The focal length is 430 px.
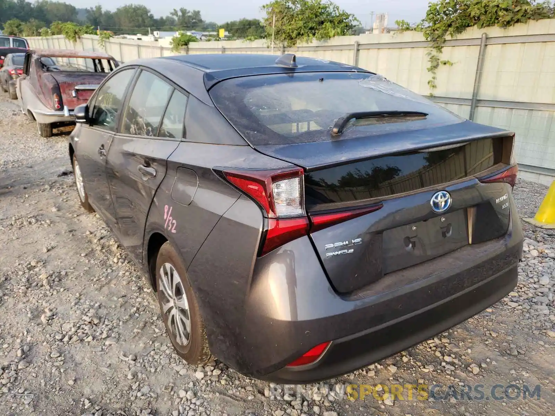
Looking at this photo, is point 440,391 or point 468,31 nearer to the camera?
point 440,391

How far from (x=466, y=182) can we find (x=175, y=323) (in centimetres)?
179

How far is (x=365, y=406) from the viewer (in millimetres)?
2289

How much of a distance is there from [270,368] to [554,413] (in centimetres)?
154

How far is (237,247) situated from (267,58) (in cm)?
170

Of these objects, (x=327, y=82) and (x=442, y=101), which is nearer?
(x=327, y=82)

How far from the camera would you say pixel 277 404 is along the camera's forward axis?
231cm

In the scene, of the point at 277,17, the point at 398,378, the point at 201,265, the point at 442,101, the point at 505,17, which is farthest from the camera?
the point at 277,17

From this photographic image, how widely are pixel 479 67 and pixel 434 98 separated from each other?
39.9 inches

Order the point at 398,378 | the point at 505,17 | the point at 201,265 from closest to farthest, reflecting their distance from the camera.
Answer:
the point at 201,265 → the point at 398,378 → the point at 505,17

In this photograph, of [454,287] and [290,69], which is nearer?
[454,287]

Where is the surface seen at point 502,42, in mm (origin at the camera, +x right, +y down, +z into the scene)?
(3570, -2638, 6863)

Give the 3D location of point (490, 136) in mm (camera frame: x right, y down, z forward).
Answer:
(1129, -379, 2287)

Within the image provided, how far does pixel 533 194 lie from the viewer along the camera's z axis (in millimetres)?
5906

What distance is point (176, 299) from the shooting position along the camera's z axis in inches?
98.7

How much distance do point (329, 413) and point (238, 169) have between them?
1361 millimetres

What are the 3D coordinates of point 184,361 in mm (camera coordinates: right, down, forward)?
(-569, 937, 2629)

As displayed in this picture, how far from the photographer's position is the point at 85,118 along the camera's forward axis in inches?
155

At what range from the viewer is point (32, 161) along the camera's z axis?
24.5ft

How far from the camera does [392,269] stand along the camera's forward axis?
1.98 meters

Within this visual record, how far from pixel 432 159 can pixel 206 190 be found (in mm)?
1089

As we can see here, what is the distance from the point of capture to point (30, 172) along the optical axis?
267 inches

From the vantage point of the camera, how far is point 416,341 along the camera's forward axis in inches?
81.0
